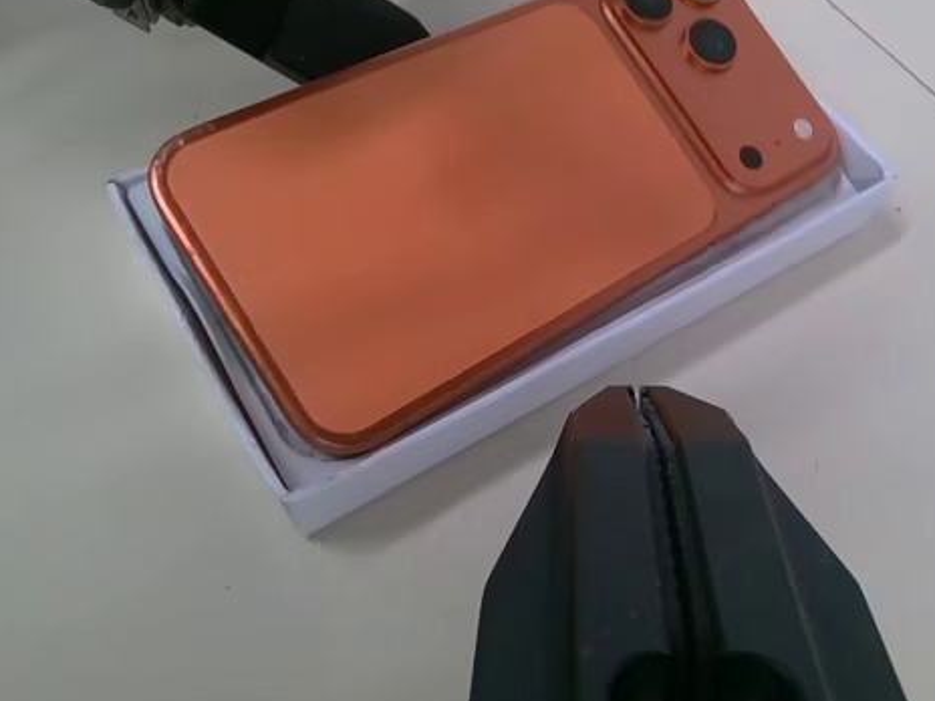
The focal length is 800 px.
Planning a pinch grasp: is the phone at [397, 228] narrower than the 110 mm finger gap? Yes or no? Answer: yes
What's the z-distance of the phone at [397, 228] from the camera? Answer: around 168 mm
